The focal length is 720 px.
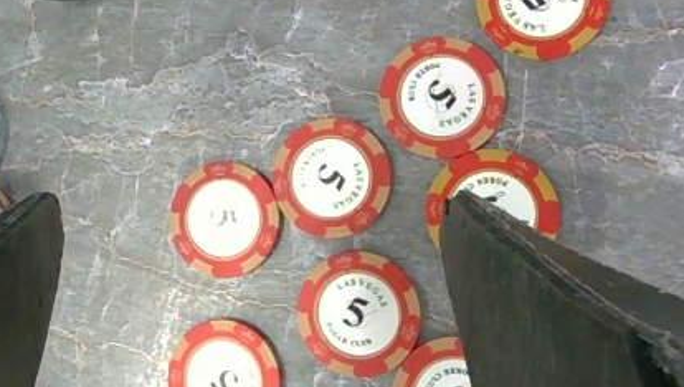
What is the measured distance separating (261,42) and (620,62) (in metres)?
0.116

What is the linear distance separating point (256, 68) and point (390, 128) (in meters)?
0.052

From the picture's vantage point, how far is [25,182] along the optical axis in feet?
0.860

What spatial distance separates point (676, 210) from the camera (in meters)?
0.224

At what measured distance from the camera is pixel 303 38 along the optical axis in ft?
0.805

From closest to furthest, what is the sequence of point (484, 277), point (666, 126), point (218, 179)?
point (484, 277) < point (666, 126) < point (218, 179)

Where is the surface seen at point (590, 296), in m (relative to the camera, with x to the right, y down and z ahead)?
(0.031, 0.013, 0.095)

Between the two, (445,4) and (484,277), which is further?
(445,4)

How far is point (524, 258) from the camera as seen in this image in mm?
109

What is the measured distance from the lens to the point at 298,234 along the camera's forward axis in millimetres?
243

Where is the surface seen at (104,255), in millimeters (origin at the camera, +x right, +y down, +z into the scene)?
(-87, 23, 255)

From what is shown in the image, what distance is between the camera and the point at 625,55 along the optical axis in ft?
0.748

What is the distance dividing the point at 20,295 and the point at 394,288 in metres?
0.137

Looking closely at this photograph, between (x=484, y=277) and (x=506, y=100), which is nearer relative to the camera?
(x=484, y=277)

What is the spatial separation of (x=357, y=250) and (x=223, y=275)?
0.047m

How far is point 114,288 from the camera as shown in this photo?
25.4 centimetres

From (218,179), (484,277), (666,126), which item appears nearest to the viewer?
(484,277)

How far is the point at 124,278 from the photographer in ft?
0.832

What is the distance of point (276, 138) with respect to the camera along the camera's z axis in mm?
246

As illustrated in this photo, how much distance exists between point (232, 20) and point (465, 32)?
8.1cm

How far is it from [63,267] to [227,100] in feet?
0.286

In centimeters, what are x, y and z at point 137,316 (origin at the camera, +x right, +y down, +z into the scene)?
(-7.3, 4.4, 25.2)
